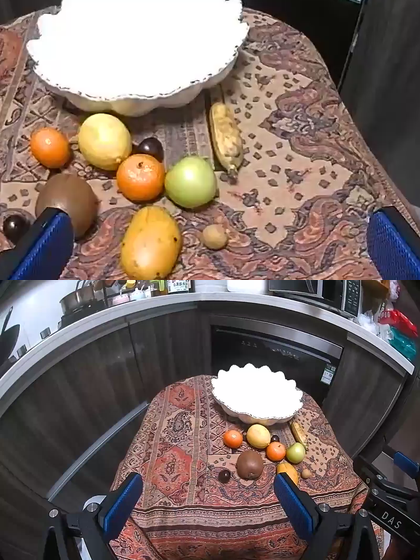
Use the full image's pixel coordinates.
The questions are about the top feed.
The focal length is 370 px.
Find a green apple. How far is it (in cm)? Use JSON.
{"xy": [192, 182], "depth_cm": 32.8}
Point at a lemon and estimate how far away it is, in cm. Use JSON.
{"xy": [105, 142], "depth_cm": 34.9}
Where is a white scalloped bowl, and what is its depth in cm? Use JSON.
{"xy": [137, 45], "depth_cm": 52.4}
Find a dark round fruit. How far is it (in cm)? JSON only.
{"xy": [15, 225], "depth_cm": 30.0}
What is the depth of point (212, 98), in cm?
46.0
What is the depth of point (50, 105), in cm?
44.3
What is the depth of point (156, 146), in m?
0.381
